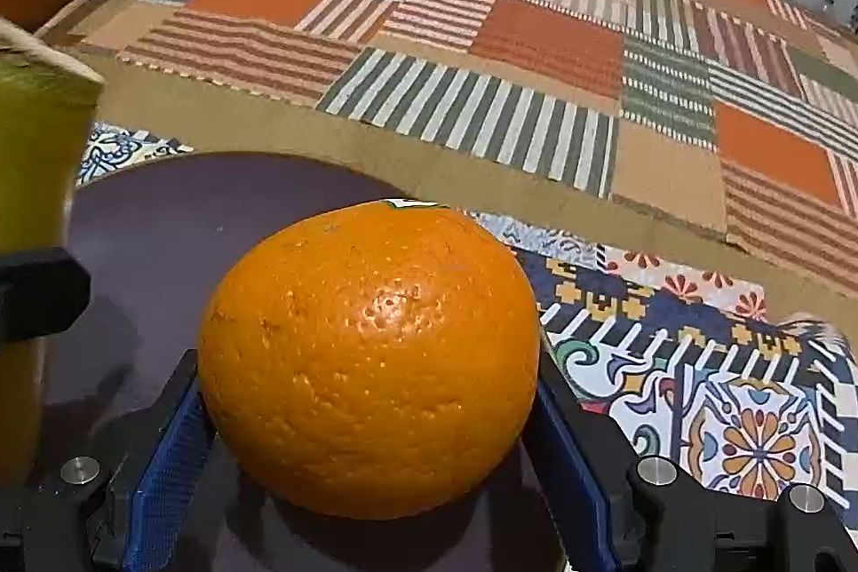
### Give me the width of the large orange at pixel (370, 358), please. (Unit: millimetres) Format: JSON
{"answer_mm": 60}

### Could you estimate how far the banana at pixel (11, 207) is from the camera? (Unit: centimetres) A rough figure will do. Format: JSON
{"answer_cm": 9}

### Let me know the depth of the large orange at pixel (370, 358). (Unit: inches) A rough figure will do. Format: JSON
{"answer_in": 3}

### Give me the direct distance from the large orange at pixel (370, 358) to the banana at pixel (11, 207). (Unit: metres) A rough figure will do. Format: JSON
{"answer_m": 0.08}

